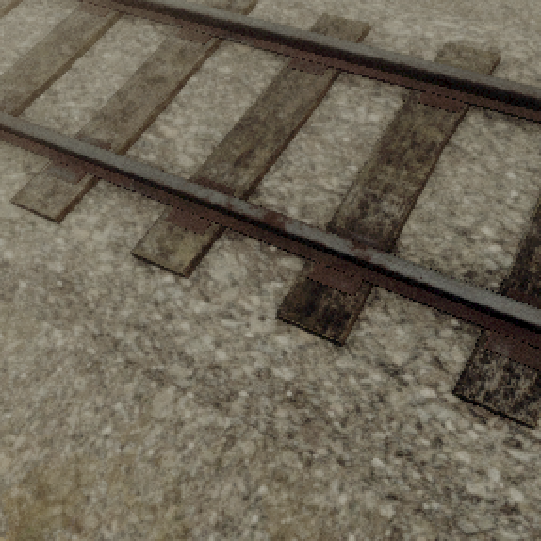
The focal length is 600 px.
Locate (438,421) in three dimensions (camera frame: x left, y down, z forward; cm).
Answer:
(-86, 76, 298)

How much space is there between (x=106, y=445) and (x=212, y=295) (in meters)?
0.99

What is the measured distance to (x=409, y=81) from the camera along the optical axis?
13.6 feet

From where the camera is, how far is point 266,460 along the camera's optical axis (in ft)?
10.7

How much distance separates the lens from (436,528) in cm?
288

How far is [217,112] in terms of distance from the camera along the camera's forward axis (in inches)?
179

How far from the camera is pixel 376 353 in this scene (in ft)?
10.7

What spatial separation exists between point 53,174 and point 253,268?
5.58 feet

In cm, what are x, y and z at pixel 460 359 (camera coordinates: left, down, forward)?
(-103, 47, 311)

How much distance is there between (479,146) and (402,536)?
2410 mm

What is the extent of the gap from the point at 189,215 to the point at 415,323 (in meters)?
1.62

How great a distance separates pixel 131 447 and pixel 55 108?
2809 millimetres

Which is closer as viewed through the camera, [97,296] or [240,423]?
[240,423]

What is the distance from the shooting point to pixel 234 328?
3557 mm

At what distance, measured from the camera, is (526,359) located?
2947 millimetres

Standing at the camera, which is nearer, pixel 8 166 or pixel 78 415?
pixel 78 415

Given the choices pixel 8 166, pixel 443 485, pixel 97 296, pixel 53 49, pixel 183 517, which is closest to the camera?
pixel 443 485

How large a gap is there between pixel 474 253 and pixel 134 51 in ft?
10.9

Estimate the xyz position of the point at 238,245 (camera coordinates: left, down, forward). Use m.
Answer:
(0.17, -0.16, 3.86)

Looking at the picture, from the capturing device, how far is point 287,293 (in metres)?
3.59

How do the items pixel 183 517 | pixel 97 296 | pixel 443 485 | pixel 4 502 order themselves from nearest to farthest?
pixel 443 485
pixel 183 517
pixel 4 502
pixel 97 296

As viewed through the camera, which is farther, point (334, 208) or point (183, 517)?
point (334, 208)

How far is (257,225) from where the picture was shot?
377 cm
